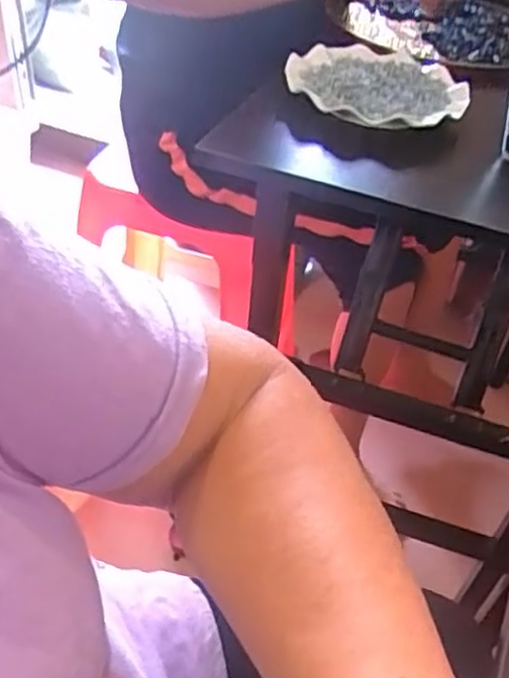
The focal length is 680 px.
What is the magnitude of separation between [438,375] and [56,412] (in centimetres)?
119.8

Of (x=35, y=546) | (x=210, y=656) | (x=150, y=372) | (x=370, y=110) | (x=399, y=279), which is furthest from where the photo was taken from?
(x=399, y=279)

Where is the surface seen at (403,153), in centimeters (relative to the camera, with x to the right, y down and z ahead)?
(14.9, -18.0, 70.4)

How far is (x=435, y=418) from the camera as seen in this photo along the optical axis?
74.4cm

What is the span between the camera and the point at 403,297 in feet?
3.46

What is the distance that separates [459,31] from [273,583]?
33.93 inches

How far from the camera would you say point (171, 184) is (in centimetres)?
108.5

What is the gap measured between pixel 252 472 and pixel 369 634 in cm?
8.0

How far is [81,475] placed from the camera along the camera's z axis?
26.4 centimetres

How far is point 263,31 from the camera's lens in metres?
0.80

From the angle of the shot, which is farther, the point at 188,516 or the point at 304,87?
the point at 304,87

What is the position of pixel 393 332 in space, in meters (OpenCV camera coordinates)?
(0.151, -0.005, 0.742)

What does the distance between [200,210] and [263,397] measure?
82.4cm

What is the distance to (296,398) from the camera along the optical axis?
295 mm

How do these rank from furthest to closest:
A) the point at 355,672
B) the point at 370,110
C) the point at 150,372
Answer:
the point at 370,110
the point at 150,372
the point at 355,672

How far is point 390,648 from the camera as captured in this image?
0.681 feet

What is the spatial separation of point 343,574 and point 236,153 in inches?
18.02

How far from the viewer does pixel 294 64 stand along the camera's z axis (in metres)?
0.74

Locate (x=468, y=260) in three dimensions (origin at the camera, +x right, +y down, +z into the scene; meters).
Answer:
(0.467, -0.165, 1.506)

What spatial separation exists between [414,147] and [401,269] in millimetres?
330

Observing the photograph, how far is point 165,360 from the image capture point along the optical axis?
0.26 m

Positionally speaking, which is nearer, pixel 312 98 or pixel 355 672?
pixel 355 672

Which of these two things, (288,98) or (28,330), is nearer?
(28,330)
